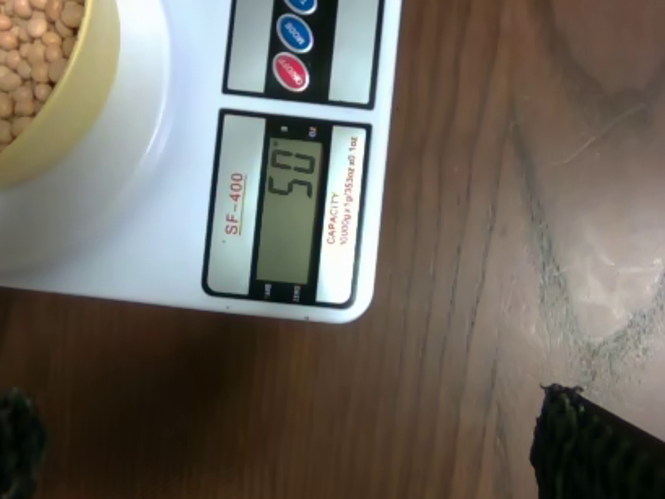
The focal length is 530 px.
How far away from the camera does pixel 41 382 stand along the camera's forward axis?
0.210 metres

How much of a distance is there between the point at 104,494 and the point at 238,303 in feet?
0.328

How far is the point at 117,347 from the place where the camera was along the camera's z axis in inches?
8.25

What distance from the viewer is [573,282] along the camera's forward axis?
0.207m

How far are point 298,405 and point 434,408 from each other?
2.06 inches

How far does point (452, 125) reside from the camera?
0.690 ft

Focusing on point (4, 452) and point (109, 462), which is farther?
point (109, 462)

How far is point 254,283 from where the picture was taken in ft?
0.630

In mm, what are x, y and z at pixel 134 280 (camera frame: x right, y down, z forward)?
(-74, 11, 191)

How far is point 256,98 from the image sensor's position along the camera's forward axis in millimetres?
195

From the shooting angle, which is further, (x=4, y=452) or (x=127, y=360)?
(x=127, y=360)

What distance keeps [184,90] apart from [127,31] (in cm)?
2.8

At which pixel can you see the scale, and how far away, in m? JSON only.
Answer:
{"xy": [95, 229], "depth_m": 0.185}

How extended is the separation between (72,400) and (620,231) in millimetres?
226

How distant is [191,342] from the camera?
20.9 cm

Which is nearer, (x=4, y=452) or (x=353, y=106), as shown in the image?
(x=4, y=452)

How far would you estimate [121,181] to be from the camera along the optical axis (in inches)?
7.06

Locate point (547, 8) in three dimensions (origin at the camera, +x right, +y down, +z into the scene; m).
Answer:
(0.084, -0.094, 0.210)
